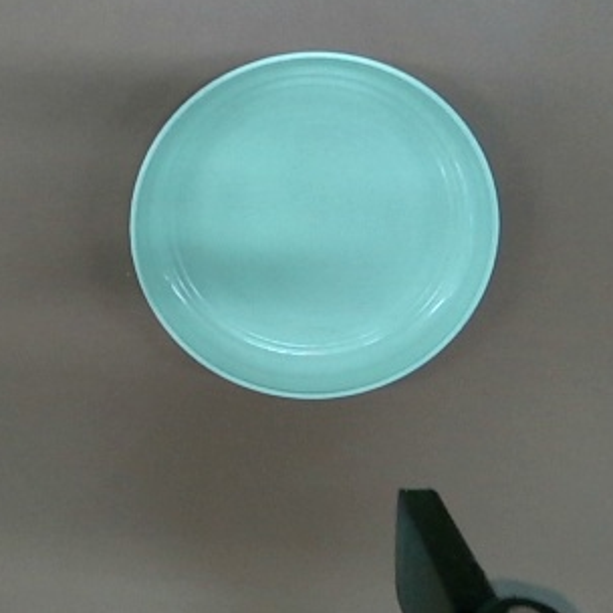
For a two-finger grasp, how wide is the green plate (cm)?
19.5
